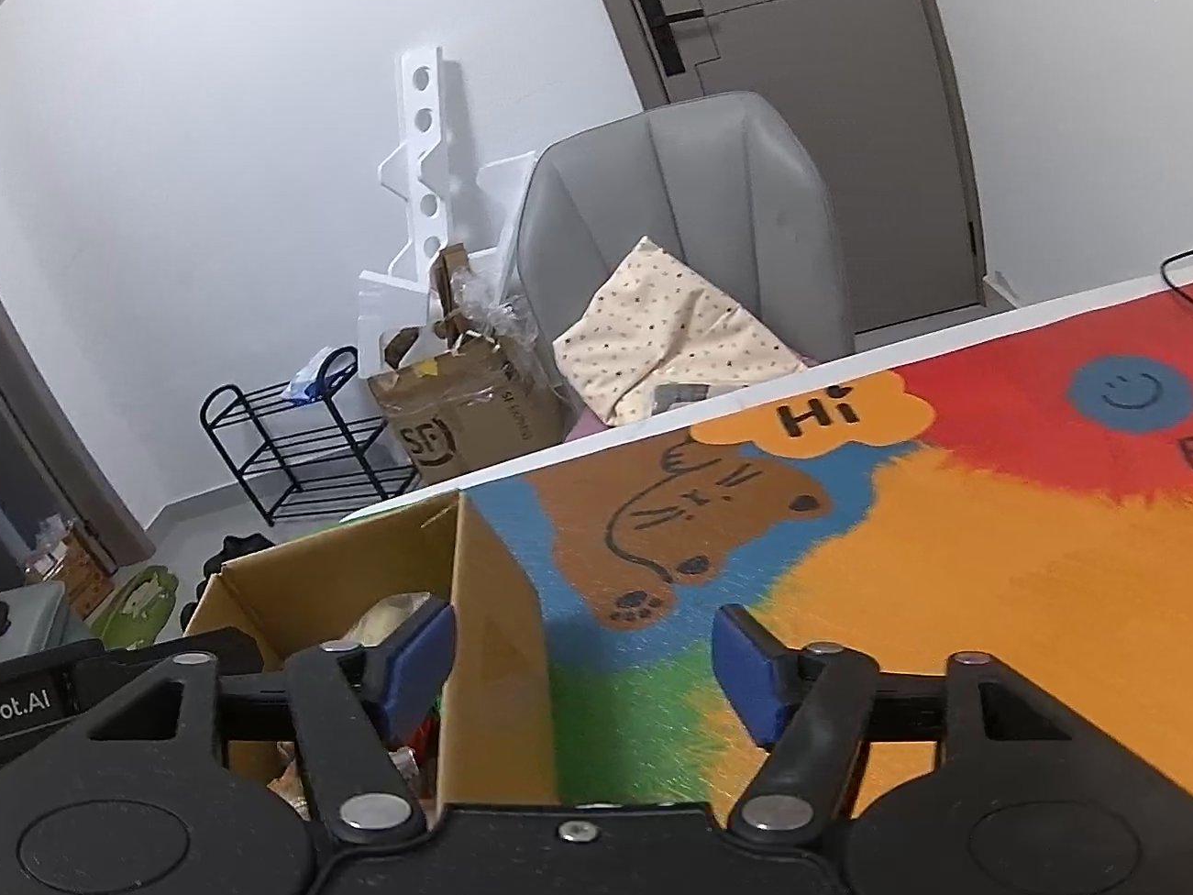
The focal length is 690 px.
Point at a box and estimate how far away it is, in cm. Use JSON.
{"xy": [469, 410], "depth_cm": 182.4}
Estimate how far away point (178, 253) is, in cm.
197.1
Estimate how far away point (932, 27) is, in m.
1.433
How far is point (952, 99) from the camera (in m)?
1.532
